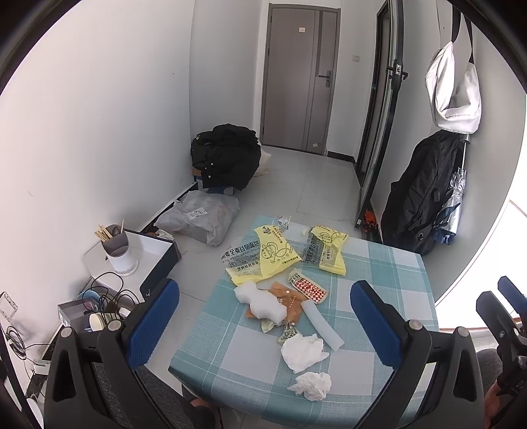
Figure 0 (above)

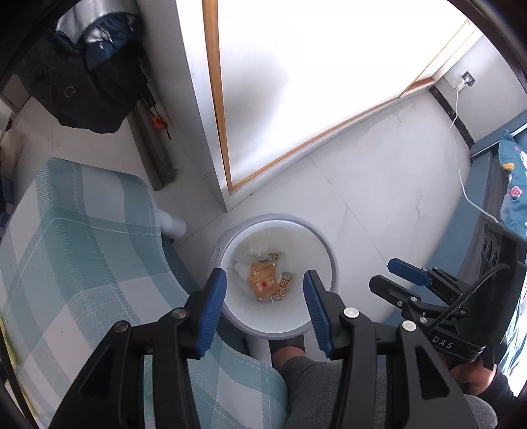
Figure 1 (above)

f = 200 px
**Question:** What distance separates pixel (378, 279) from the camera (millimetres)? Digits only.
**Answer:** 159

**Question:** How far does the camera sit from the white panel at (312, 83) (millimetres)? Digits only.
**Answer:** 223

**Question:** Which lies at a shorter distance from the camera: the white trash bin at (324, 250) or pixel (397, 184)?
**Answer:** white trash bin at (324, 250)

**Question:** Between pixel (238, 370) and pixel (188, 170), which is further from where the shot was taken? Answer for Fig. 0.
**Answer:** pixel (188, 170)

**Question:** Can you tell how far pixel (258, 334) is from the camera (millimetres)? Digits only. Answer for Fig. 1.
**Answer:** 276

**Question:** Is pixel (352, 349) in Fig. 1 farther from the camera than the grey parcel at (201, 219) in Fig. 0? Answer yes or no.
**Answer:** no

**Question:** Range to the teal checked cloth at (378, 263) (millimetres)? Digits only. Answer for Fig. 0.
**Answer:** 390

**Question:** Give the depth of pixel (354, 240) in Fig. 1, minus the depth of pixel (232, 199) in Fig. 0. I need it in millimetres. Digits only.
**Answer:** -640

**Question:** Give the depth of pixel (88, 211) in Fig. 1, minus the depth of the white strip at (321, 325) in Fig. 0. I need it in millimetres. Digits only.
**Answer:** -130

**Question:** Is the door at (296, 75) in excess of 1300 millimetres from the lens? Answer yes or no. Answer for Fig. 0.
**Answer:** yes

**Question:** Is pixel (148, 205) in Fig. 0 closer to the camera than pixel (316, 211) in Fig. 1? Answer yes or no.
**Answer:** no

